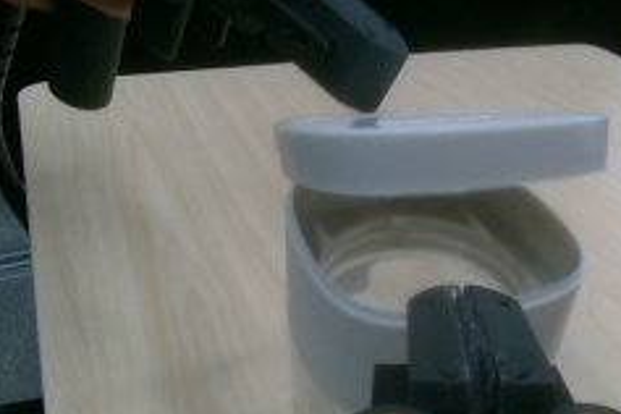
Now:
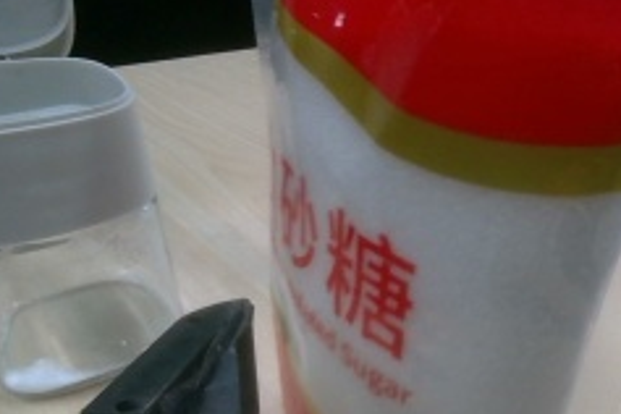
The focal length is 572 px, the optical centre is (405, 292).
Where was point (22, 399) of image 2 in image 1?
out of view
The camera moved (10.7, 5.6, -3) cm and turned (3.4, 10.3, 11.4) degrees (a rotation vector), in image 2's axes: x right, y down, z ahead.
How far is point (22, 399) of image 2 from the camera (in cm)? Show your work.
Same point in image 1: out of view, so can't triangulate
Depth by eye: about 21.7 cm
